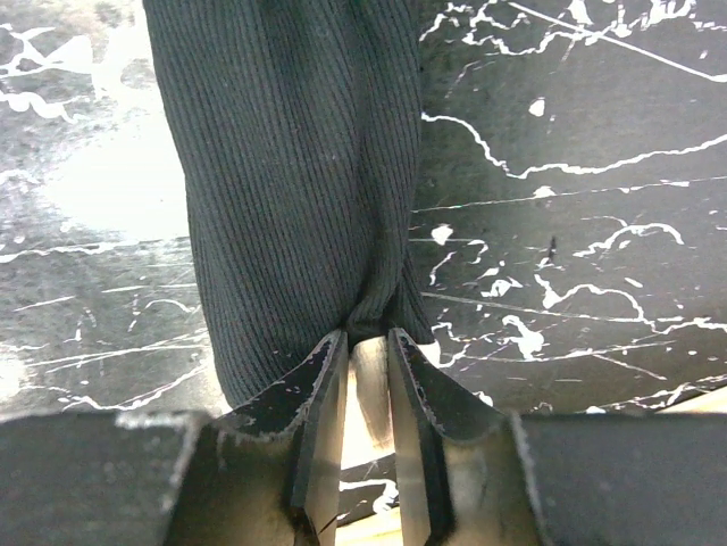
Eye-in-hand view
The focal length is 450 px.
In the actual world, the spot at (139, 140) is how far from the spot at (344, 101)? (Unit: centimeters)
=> Around 6.2 cm.
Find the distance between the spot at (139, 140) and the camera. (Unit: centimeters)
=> 13.0 cm or so.
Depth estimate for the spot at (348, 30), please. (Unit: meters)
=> Around 0.121 m.
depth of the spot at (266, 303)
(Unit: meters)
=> I'd estimate 0.135 m.
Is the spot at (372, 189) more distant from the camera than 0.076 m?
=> yep
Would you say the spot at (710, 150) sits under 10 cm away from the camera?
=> nope
